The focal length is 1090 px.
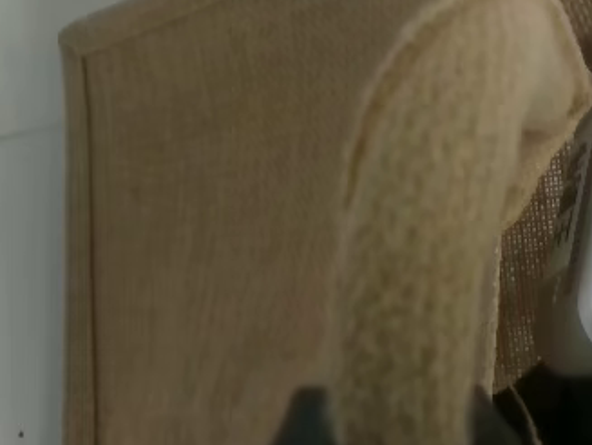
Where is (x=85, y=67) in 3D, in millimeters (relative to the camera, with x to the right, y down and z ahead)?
(-95, -70, 502)

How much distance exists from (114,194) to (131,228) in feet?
0.07

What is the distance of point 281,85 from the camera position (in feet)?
1.38

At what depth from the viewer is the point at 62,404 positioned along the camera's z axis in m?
0.49

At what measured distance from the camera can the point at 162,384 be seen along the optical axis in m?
0.44

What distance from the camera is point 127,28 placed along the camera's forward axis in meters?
0.49

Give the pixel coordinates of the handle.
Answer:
(446, 283)

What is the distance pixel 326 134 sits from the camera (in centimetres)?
39.7

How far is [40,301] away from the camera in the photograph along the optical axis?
0.50 meters

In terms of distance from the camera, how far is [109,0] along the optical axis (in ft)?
1.73

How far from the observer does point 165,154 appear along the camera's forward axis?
1.517 ft

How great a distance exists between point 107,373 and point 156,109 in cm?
11.3

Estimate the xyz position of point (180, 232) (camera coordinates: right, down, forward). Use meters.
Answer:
(-0.047, 0.004, 0.449)

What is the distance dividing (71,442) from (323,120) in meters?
0.18
